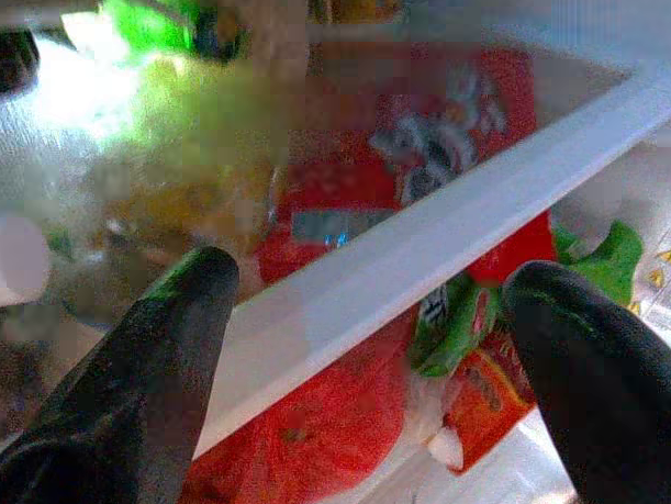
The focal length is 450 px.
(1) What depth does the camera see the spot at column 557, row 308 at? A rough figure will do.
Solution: ~3 in
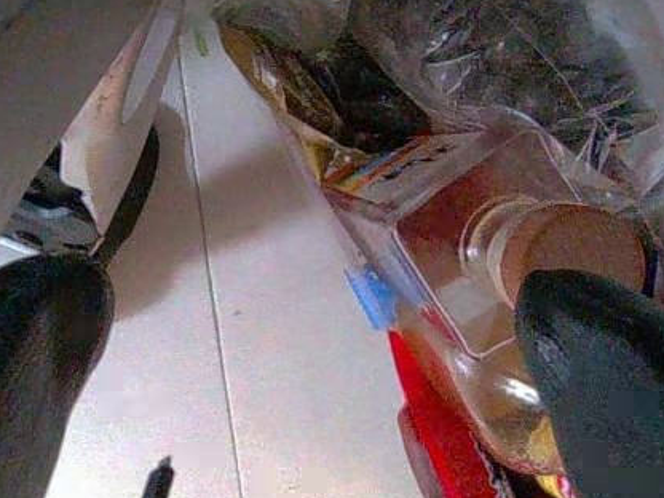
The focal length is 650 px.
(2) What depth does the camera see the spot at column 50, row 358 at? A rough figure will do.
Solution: ~3 in
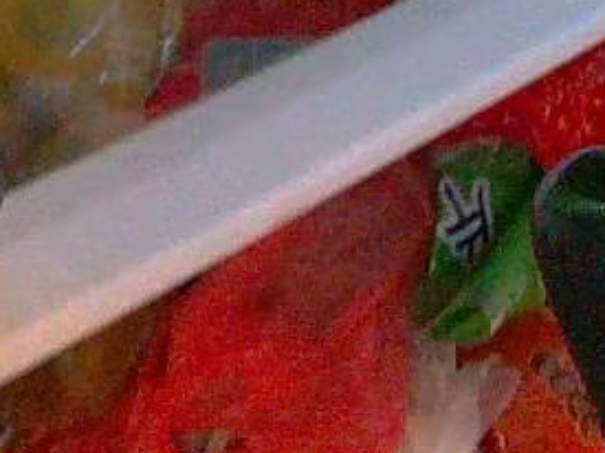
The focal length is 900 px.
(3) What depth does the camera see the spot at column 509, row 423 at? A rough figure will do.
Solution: ~12 in
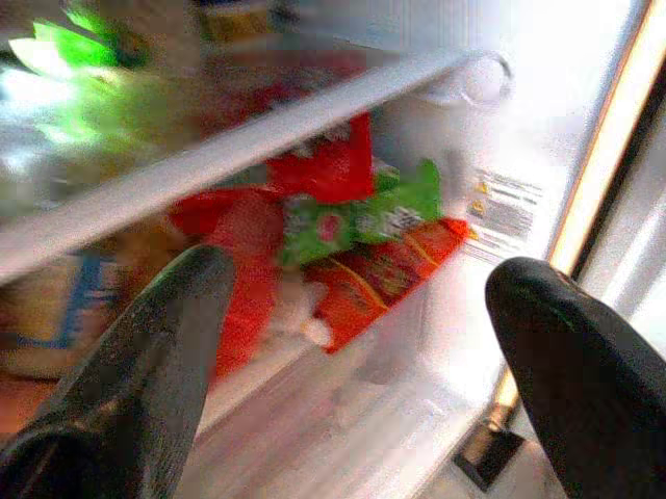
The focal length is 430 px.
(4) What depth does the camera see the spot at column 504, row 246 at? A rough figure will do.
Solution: ~16 in
